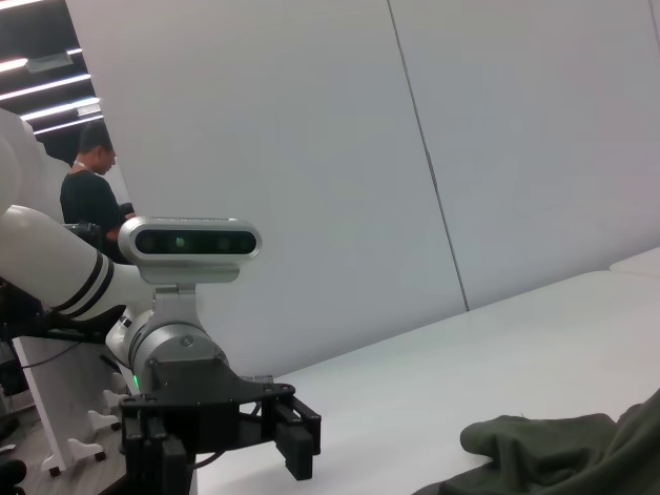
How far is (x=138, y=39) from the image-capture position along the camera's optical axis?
81.6 cm

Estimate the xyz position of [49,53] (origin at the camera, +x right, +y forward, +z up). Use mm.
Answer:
(-1786, 4120, 1241)

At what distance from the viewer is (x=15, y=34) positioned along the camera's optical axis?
3.87 meters

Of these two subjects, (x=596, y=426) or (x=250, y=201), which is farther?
(x=250, y=201)

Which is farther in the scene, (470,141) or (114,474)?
(114,474)

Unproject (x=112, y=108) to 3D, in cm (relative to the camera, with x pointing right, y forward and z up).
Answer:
(-27.5, 81.7, 17.6)

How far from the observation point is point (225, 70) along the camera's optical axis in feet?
2.75

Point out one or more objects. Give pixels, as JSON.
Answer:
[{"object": "person", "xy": [91, 197]}]

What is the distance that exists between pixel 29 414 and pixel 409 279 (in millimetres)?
4173

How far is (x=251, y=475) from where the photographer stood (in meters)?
0.57

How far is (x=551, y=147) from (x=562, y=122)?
0.04 metres

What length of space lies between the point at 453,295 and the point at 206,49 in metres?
0.48

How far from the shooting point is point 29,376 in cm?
295.3

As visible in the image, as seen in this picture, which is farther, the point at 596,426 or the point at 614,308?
the point at 614,308

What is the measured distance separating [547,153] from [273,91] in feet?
1.34

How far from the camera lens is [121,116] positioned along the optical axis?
2.690 ft

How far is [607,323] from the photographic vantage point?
698mm

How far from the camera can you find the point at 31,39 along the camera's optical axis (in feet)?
13.00
